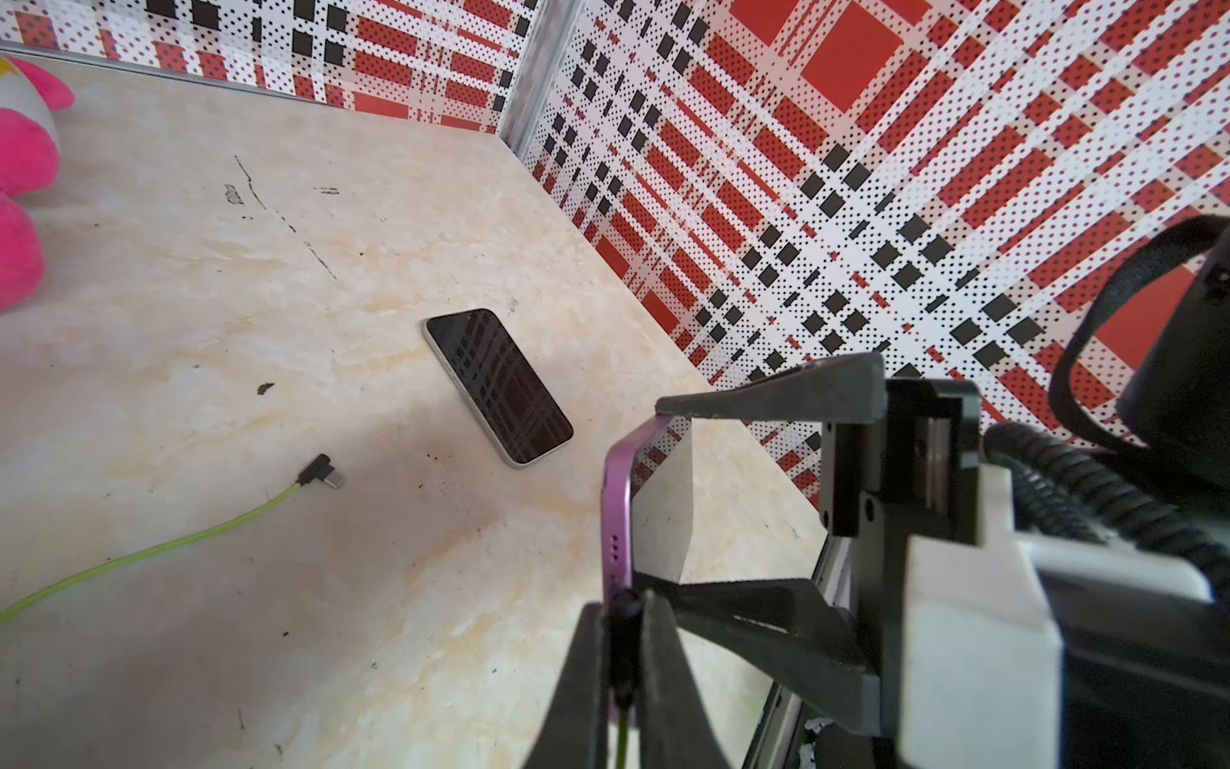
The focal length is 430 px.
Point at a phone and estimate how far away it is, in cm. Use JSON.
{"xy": [527, 425], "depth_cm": 36.4}
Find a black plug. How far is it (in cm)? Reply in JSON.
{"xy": [322, 471], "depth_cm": 26.5}
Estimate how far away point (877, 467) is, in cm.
15.9
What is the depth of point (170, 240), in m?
0.303
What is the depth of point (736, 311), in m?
0.593
